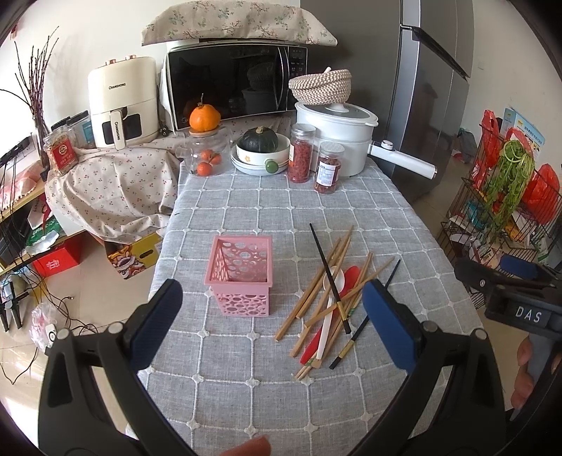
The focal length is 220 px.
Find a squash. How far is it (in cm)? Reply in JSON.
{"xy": [260, 140], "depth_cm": 52.8}
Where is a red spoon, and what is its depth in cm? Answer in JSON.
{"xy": [352, 274], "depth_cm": 33.6}
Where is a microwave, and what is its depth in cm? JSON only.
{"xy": [241, 76], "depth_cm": 52.8}
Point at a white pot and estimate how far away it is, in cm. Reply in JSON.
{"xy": [346, 124], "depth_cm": 45.0}
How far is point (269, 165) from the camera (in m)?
0.488
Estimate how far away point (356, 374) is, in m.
0.218
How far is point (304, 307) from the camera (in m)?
0.296
